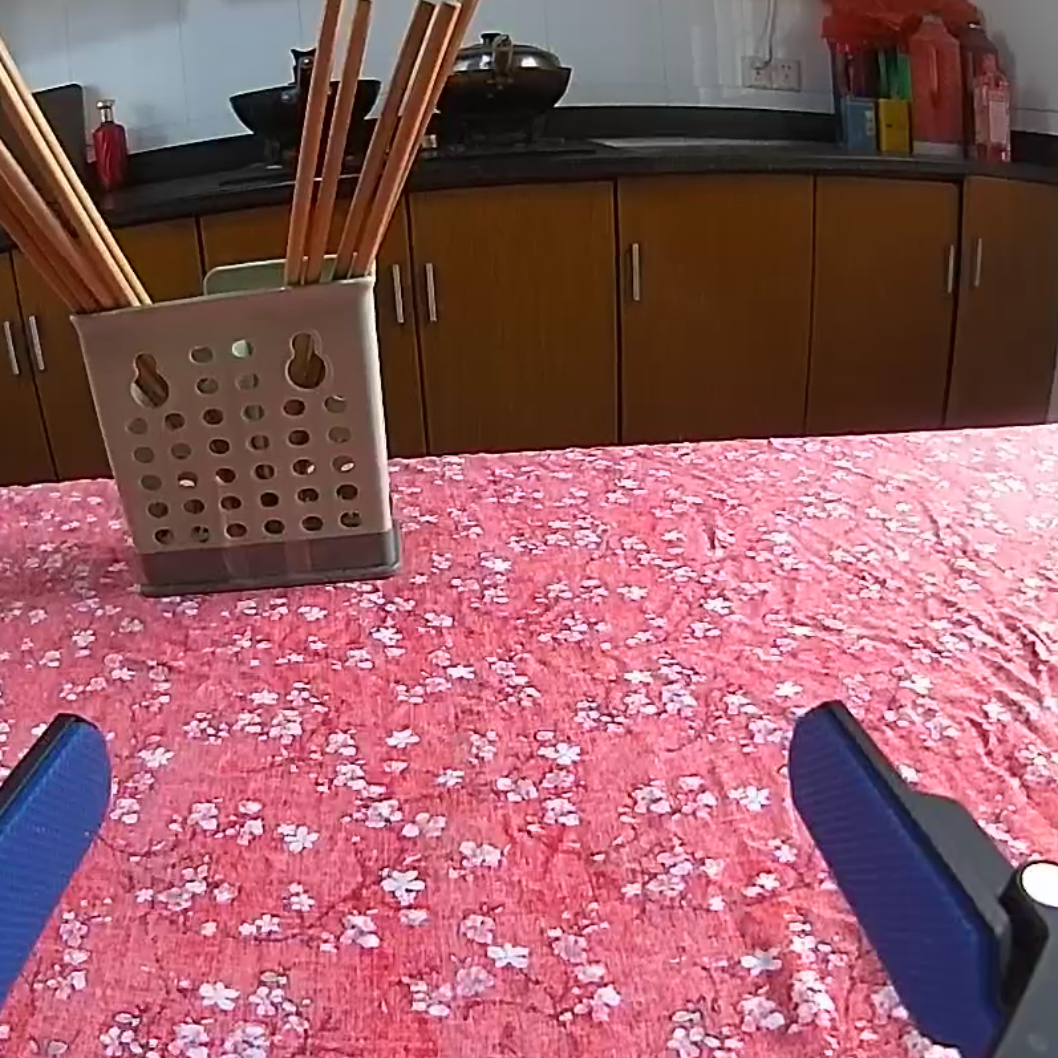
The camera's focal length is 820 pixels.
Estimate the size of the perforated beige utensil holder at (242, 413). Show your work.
True size ≈ 15.6 cm
Edges: (219, 269), (252, 587)
Apparent size = √((252 - 219)² + (587 - 269)²) = 320 px
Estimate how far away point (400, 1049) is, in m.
0.173
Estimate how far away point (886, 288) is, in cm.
152.1
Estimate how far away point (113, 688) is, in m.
0.318
